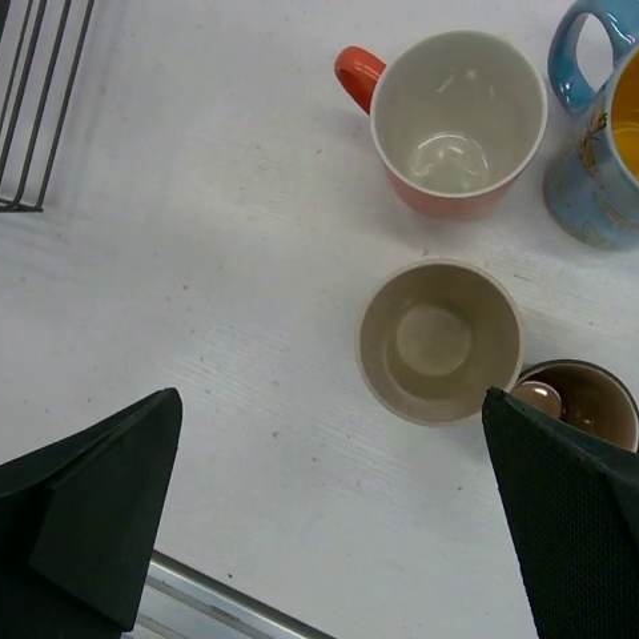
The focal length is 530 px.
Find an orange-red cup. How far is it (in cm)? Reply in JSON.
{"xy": [449, 127], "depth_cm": 33.5}
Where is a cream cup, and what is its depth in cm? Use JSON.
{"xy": [438, 342], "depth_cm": 34.1}
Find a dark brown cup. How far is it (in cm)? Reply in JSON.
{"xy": [582, 404], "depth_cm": 28.8}
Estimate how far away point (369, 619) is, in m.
0.351
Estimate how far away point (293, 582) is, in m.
0.360
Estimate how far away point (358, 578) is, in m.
0.353
